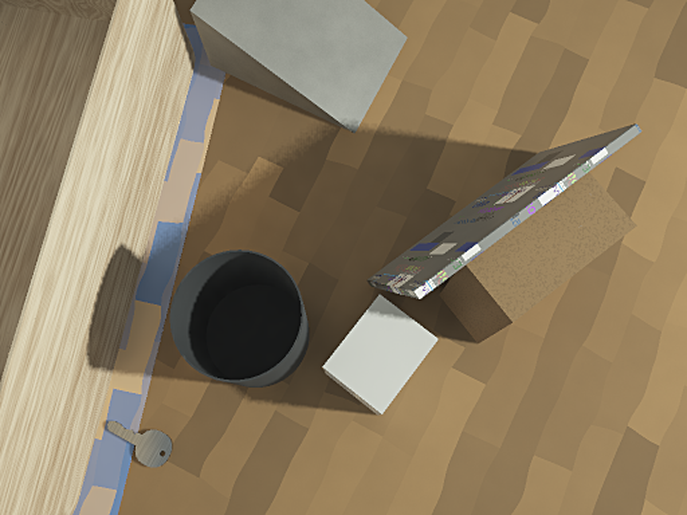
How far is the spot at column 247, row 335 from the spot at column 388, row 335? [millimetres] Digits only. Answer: 115
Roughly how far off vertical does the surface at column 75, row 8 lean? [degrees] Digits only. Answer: 0
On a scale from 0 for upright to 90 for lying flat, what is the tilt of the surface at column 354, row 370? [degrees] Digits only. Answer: 90
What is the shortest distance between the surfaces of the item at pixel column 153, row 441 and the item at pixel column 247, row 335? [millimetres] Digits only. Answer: 57
